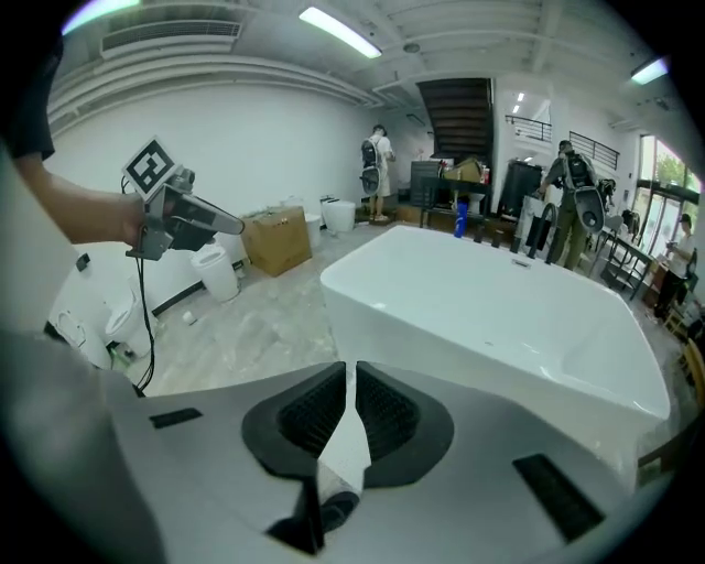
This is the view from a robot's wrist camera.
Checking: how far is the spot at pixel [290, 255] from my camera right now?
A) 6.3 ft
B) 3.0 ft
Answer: A) 6.3 ft
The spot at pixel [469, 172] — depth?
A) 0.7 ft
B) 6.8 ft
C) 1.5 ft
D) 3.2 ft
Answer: B) 6.8 ft
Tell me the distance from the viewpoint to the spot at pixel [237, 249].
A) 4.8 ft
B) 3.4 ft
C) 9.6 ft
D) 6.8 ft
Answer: D) 6.8 ft
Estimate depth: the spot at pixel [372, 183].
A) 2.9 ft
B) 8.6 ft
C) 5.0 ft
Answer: B) 8.6 ft
